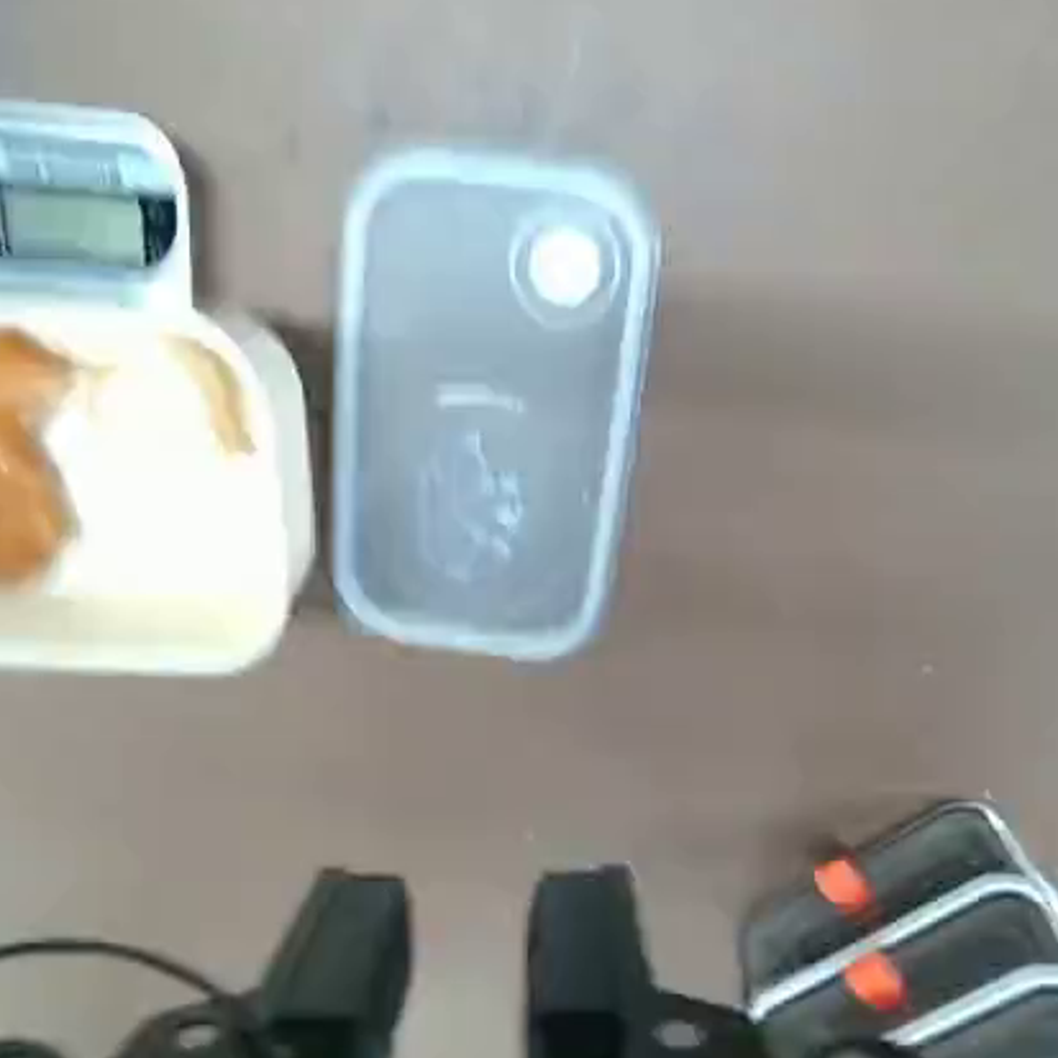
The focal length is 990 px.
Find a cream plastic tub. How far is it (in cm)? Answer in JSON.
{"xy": [183, 595], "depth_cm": 37.4}
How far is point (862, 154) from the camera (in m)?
0.333
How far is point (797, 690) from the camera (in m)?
0.416
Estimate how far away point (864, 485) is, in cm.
37.8
